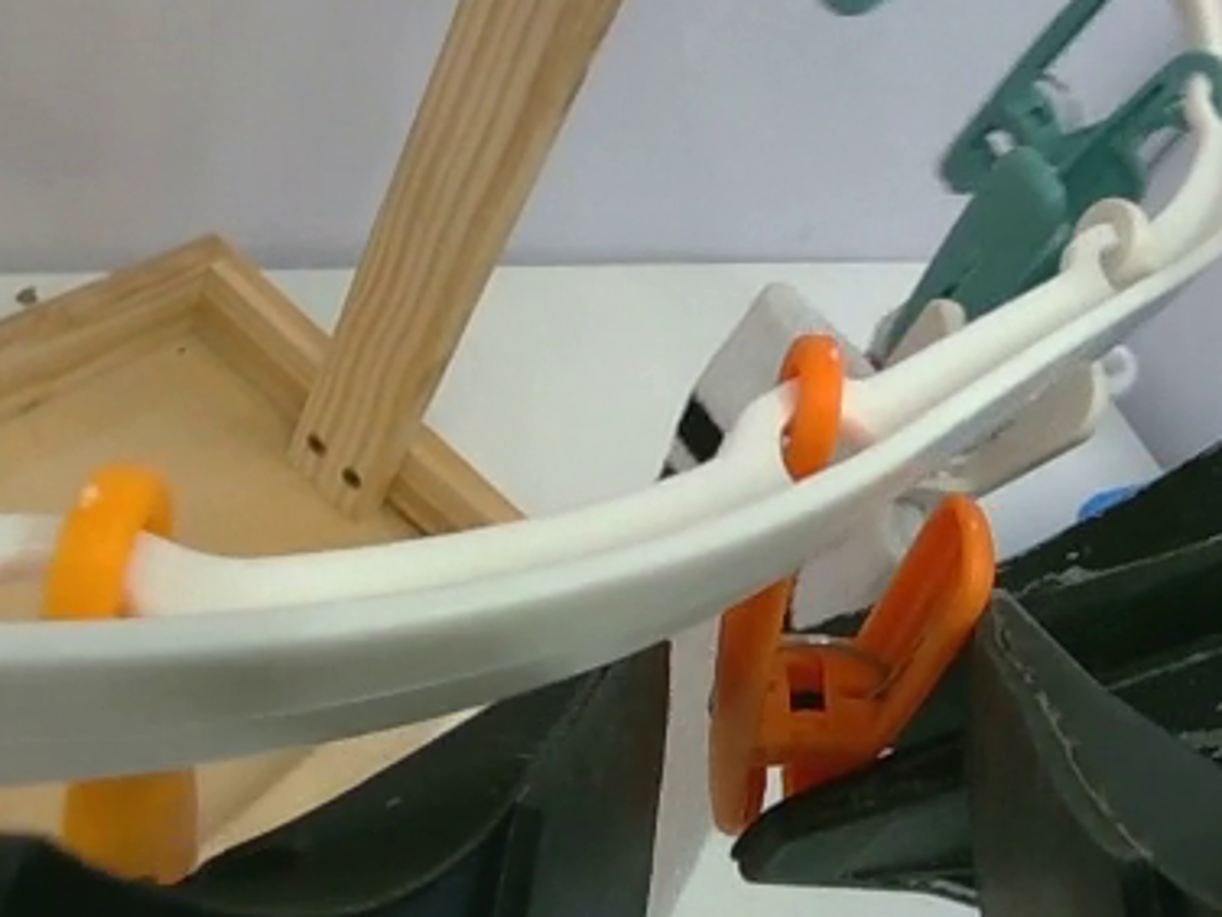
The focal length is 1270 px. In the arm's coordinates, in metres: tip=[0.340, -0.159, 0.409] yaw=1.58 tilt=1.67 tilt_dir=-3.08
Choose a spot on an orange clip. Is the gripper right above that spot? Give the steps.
Orange clip: at (801, 704)
Spot straight below the gripper: (808, 624)
Offset right in the image ~ 0.002 m
Offset up in the image ~ -0.008 m
Image right, in the arm's axes = (cos(yaw), sin(yaw)) = (cos(1.58), sin(1.58)) = (-0.009, 1.000)
Image up, in the arm's axes = (-sin(yaw), cos(yaw)) = (-1.000, -0.009)
Move = offset right * image right + offset up * image up = 0.002 * (-0.009, 1.000) + (-0.008) * (-1.000, -0.009) = (0.008, 0.002) m
New position = tip + move = (0.340, -0.159) + (0.008, 0.002) = (0.348, -0.157) m
Distance to move = sqrt(0.008**2 + 0.002**2) = 0.008 m
Lined up (within 0.02 m)? 0.008 < 0.02, so yes
